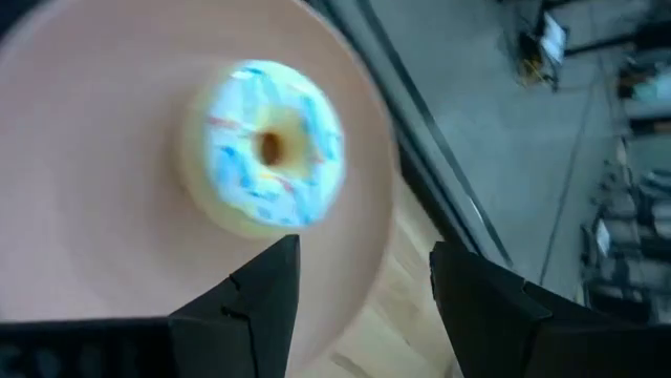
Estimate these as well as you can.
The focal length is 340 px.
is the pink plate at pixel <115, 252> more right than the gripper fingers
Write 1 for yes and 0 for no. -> 0
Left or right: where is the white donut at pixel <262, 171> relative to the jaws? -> Left, judging by the image.
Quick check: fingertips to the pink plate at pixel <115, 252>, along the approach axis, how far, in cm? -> About 2.9 centimetres.
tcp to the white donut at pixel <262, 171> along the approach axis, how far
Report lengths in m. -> The white donut at pixel <262, 171> is 0.045 metres ahead.
